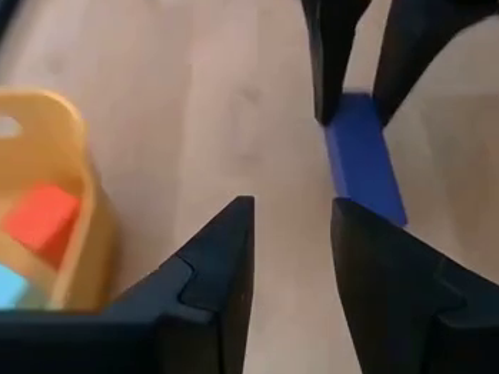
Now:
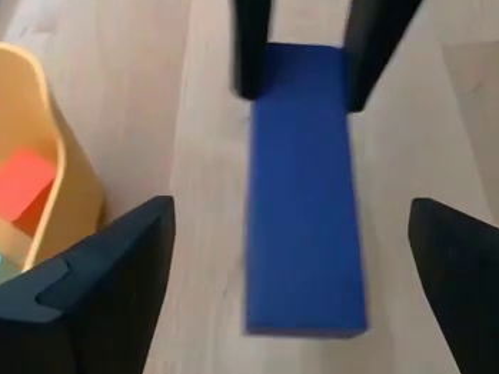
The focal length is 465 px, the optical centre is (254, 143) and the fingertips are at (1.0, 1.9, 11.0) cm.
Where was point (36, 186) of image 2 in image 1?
[60, 217]
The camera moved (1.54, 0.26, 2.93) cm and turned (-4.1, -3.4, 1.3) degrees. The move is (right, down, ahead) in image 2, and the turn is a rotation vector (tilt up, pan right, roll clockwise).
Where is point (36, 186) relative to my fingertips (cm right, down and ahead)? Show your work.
Match in image 1: (60, 217)
Lens distortion: small
With the camera's turn undone = (60, 217) rotated by (4.1, 3.4, -1.3) degrees = (95, 186)
Disparity in x = 95 − 36 = 59 px
Pixels from centre = 95 − 254 = -159 px
Depth = (focal length × move right − pixels from centre × move ahead) / disparity = (465 × 1.54 − (-159) × 2.93) / 59 = (716.1 − (-465.87)) / 59 = 1181.97 / 59 = 20.0 cm
Right of the camera = (x − centre x) × depth / focal length = (36 − 254) × 20.0 / 465 = -9.4 cm
Down from the camera = (y − centre y) × depth / focal length = (186 − 143) × 20.0 / 465 = 1.8 cm
Offset = (right, down, depth) − fingertips = (-9.4, 1.8, 20.0) − (1.0, 1.9, 11.0) = (-10.4, -0.1, 9.0) cm
If I closed now, would that point be between the fingertips? no
